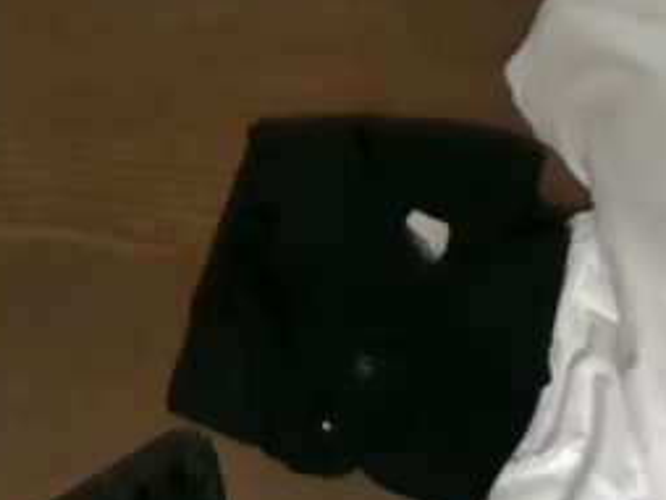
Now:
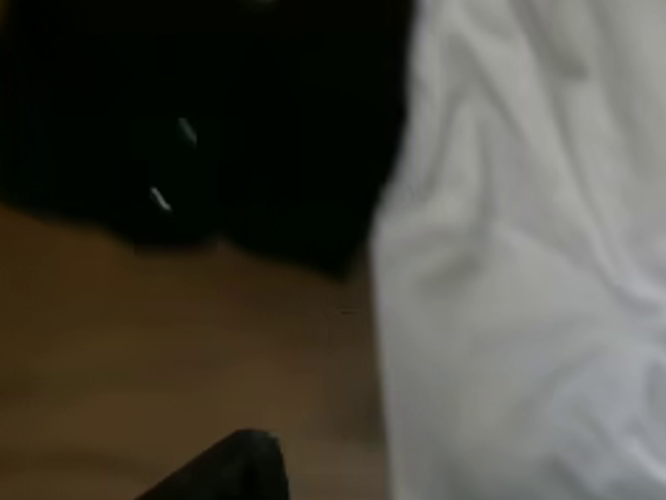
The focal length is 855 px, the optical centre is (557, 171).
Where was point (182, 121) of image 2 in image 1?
[355, 356]
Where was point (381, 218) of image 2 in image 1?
[506, 468]
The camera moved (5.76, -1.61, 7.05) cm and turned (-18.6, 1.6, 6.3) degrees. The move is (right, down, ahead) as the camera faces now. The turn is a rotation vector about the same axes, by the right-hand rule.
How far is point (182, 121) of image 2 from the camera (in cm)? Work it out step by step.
Same point in image 1: (355, 356)
Lens distortion: small
Without the rotation = (355, 356) rotated by (18.6, -1.6, -6.3) degrees = (340, 98)
Parallax in x = 340 - 182 = 158 px
Pixels from centre = 340 - 557 = -217 px
Depth = (focal length · move right - pixels from centre · move ahead) / parallax = (855 · 5.76 - (-217) · 7.05) / 158 = (4924.8 - (-1529.85)) / 158 = 6454.65 / 158 = 40.9 cm
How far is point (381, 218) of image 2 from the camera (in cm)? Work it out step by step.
Same point in image 1: (506, 468)
Lens distortion: small
Without the rotation = (506, 468) rotated by (18.6, -1.6, -6.3) degrees = (502, 185)
Parallax in x = 502 - 381 = 121 px
Pixels from centre = 502 - 557 = -55 px
Depth = (focal length · move right - pixels from centre · move ahead) / parallax = (855 · 5.76 - (-55) · 7.05) / 121 = (4924.8 - (-387.75)) / 121 = 5312.55 / 121 = 43.9 cm
